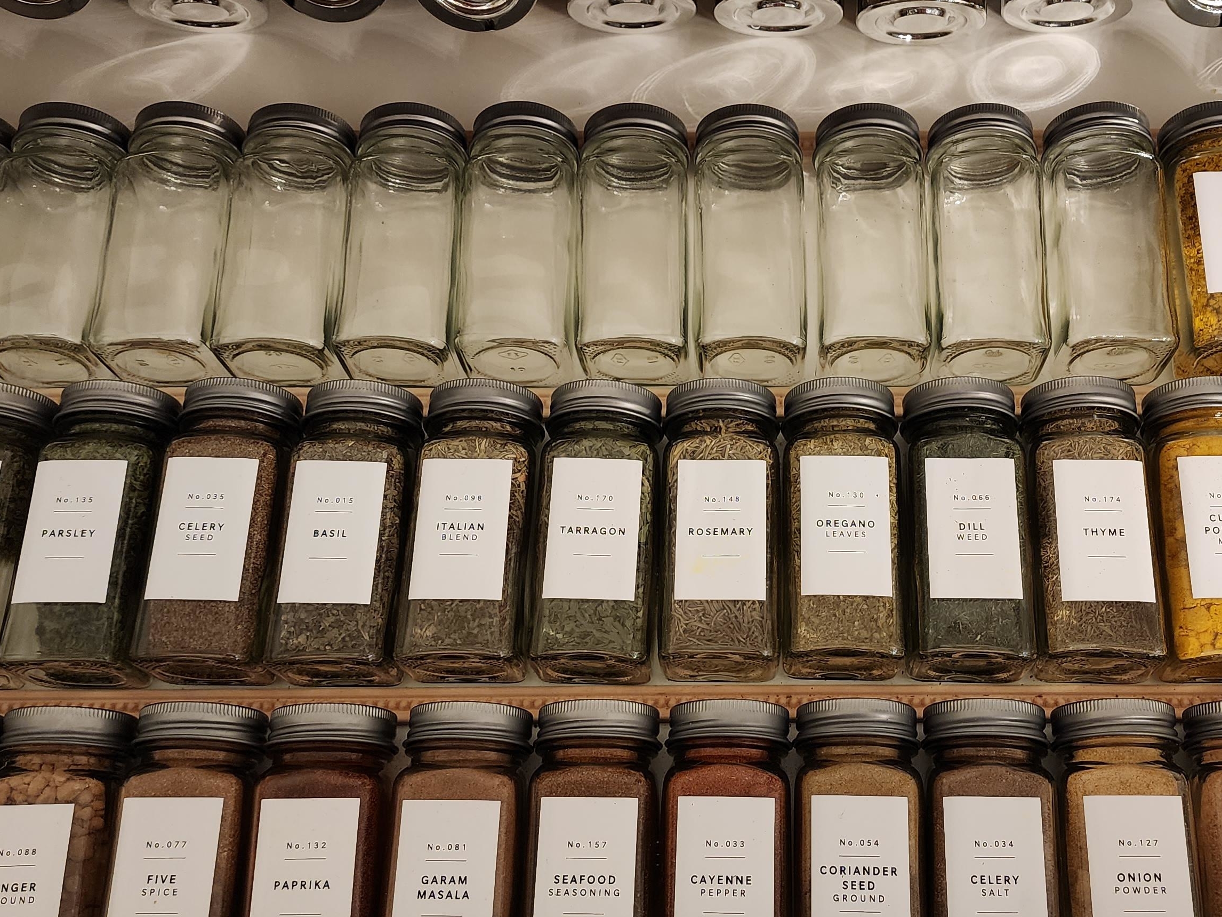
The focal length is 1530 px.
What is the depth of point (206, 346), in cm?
58.5
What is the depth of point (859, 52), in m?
0.667
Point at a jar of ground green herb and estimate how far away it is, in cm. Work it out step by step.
Position in the image: (596, 535)
Edges: (588, 683), (605, 380)
Apparent size = sqrt((605 - 588)^2 + (683 - 380)^2) = 303 px
Physical size ≈ 10.4 cm
Distance from the camera = focal length * physical size / apparent size = 1530 * 10.4 / 303 = 52.5 cm
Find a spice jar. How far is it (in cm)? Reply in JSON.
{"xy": [590, 870], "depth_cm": 48.3}
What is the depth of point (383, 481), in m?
0.530
